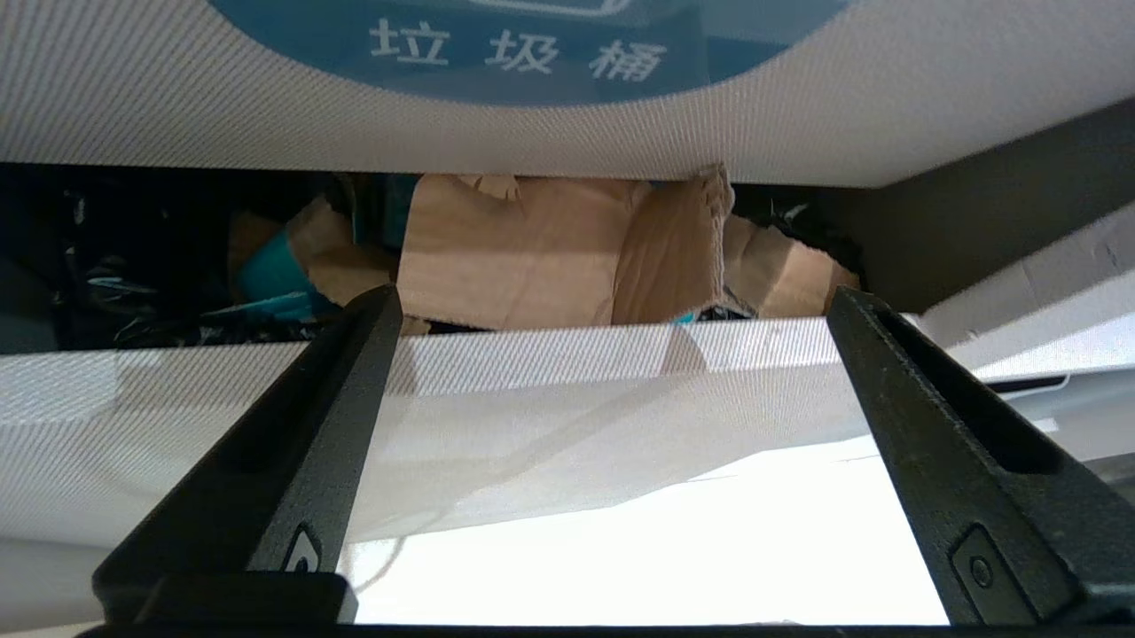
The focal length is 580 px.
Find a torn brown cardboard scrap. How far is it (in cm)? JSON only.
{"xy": [632, 231], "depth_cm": 21.2}
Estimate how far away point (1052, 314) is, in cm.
17.5
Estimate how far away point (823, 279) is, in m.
0.225
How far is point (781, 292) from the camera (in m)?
0.218
